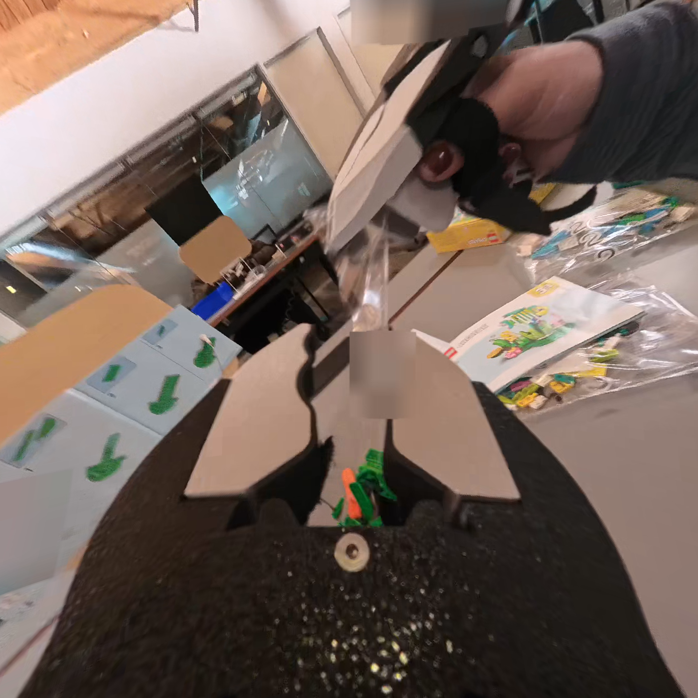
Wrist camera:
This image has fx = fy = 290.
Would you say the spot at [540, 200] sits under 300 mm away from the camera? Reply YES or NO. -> NO
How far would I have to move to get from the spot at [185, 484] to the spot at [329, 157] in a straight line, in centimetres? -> 467.5 cm
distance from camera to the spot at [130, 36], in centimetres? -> 280.2 cm
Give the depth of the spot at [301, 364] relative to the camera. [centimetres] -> 10.0 cm
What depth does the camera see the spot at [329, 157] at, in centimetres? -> 394.2 cm
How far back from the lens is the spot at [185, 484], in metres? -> 0.064 m
